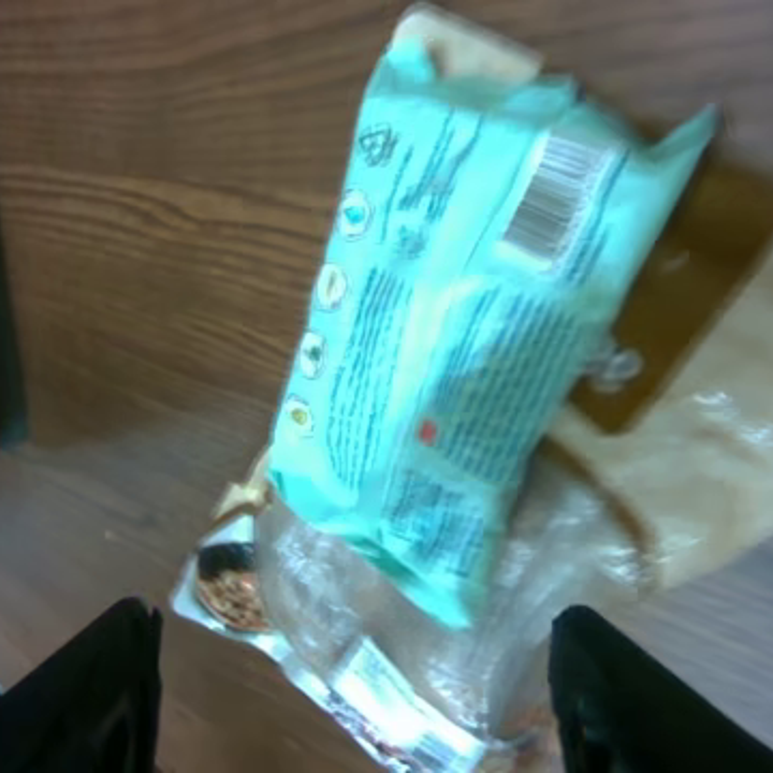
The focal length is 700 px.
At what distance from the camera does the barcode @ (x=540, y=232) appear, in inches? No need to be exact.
6
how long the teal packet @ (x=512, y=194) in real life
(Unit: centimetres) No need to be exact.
13
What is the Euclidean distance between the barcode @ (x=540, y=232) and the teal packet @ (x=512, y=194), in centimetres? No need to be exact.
1
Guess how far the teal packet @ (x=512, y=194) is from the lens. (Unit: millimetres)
151
